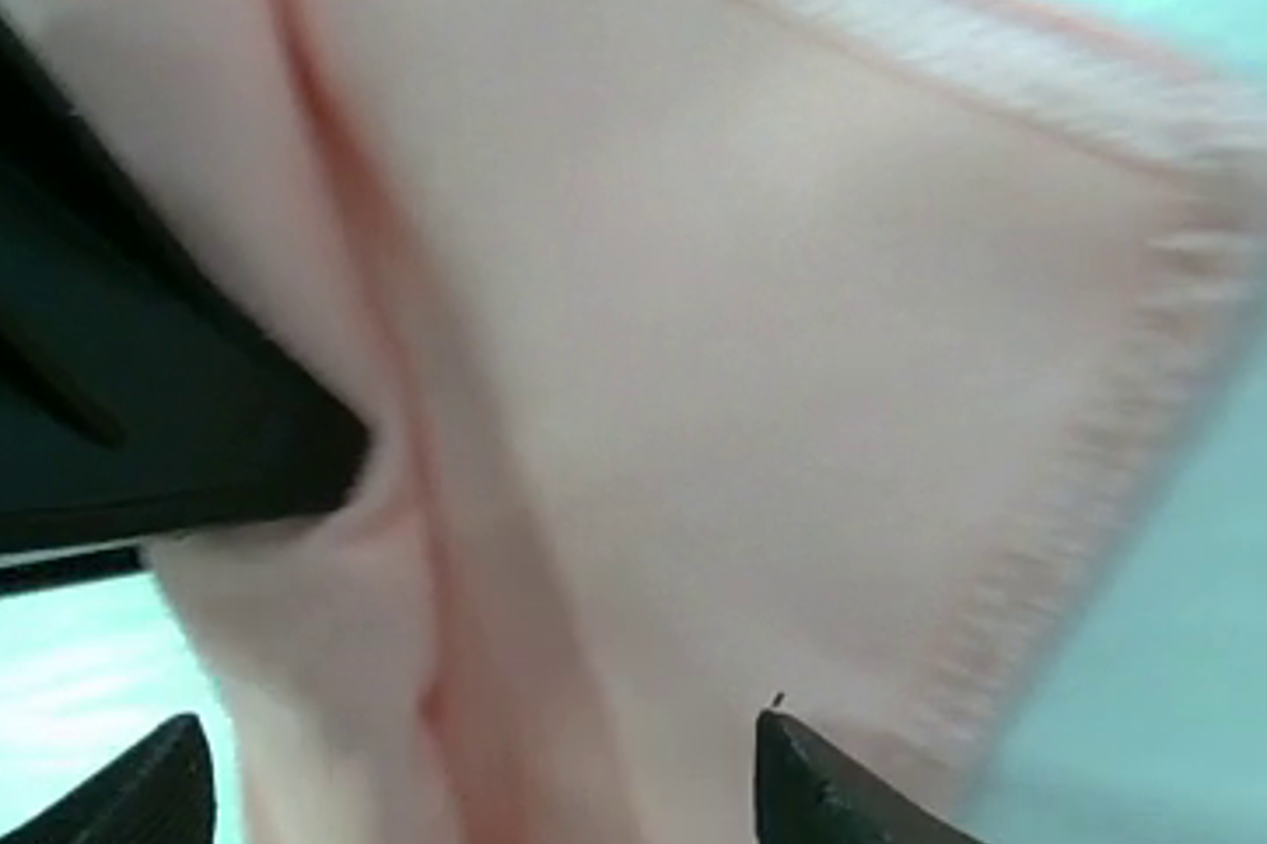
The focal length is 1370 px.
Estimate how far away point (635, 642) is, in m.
0.171
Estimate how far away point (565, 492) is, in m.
0.171
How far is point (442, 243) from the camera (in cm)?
17.3
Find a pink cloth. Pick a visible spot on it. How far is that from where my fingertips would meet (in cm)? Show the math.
Where the fingertips would meet: pixel (476, 758), depth ~ 14.9 cm
Pink cloth: pixel (768, 281), depth ~ 15.3 cm
Forward = object depth - fingertip depth = 15.3 - 14.9 = 0.4 cm
Right of the fingertips ~ 3.3 cm
Down from the fingertips ~ -5.3 cm
Total distance = sqrt(forward**2 + right**2 + down**2) = sqrt(0.4**2 + 3.3**2 + (-5.3)**2) = 6.3 cm
